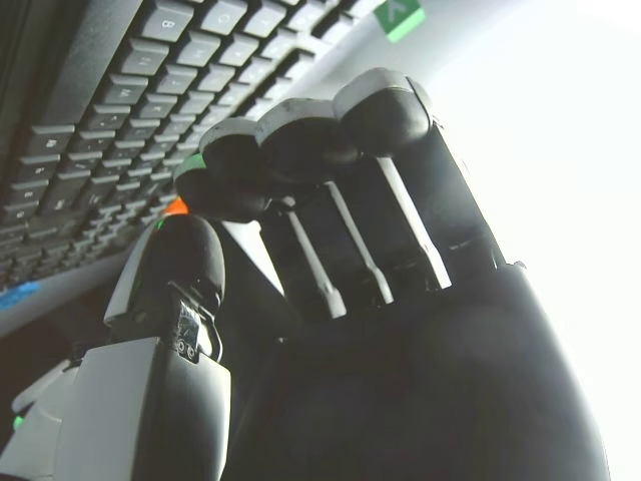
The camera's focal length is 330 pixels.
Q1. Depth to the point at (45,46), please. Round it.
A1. The camera sees the point at (45,46) at a depth of 0.11 metres.

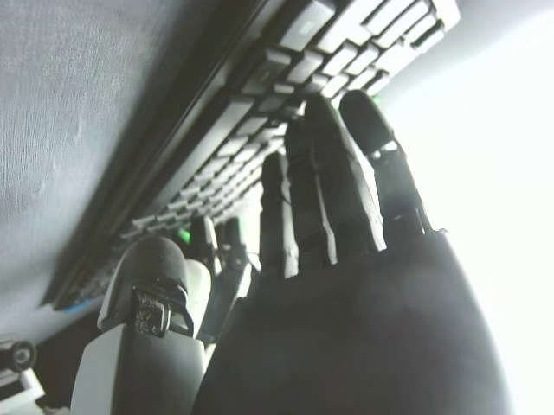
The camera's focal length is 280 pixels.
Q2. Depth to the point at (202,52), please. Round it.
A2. The camera sees the point at (202,52) at a depth of 0.11 metres.

